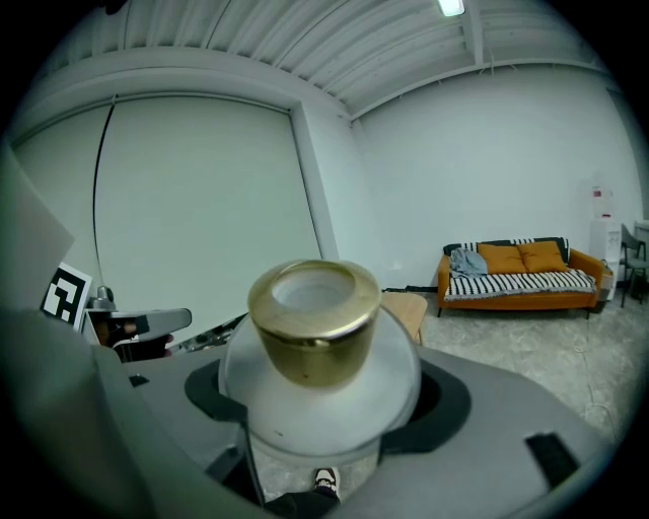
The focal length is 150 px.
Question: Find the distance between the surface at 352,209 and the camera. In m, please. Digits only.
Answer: 1.65

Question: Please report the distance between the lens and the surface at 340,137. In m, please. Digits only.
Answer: 1.62

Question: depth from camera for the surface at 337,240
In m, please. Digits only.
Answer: 1.45

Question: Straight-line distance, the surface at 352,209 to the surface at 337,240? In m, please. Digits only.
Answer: 0.47

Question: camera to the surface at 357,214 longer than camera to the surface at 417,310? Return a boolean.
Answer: true

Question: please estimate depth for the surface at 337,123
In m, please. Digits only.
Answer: 1.61

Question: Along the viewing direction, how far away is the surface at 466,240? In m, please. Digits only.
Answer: 1.45

